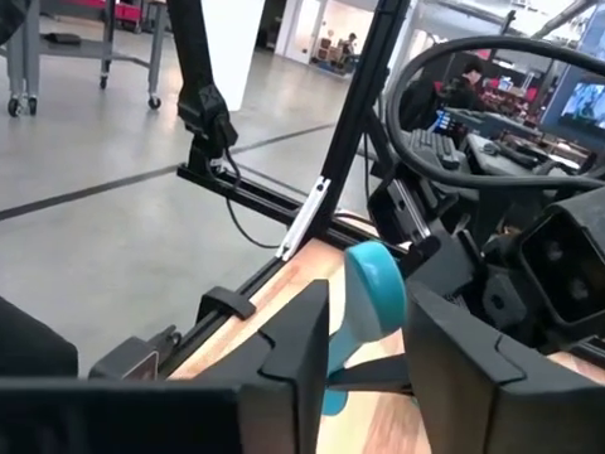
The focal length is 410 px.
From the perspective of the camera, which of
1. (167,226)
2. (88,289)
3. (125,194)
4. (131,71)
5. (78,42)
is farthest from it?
(131,71)

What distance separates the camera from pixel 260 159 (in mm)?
3712

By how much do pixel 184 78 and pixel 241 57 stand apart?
3.704 m

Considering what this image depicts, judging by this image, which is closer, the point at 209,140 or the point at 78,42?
the point at 209,140

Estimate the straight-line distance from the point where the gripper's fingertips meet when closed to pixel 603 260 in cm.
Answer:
10.4

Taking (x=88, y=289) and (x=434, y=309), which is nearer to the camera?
(x=434, y=309)

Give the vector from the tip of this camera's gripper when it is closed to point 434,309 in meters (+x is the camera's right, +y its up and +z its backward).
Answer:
(0.010, 0.002, 0.025)

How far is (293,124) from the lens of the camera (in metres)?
5.067

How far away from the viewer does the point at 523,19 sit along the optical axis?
13.567 ft

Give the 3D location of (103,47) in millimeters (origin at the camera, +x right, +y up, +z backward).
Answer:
(-1780, 1618, -3812)

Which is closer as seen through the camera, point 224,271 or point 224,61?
point 224,271

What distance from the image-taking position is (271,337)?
0.237 feet

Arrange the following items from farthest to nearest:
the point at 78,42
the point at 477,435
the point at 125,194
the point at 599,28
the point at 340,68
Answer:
the point at 340,68, the point at 78,42, the point at 125,194, the point at 599,28, the point at 477,435

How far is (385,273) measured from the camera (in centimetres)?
8.8

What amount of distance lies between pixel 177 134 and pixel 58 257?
6.838 ft

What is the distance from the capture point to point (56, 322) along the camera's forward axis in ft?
4.988

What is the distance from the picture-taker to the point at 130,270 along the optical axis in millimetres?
1894

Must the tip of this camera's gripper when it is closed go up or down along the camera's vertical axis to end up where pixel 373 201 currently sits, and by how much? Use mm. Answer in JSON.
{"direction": "up", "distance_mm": 35}

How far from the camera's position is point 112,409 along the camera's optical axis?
35mm

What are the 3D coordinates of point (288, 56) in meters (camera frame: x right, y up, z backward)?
(-0.203, 2.506, -6.055)

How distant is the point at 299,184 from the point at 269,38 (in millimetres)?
3651

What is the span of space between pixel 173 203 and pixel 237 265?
679 mm

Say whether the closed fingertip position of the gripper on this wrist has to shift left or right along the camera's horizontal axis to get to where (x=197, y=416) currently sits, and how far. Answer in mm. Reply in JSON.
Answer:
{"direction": "left", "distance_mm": 27}

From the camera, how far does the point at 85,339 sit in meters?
1.487

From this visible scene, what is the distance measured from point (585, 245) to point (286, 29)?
648.1 centimetres

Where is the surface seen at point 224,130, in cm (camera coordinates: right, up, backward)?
(-13.3, 16.8, -72.6)

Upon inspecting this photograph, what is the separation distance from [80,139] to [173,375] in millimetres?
3086
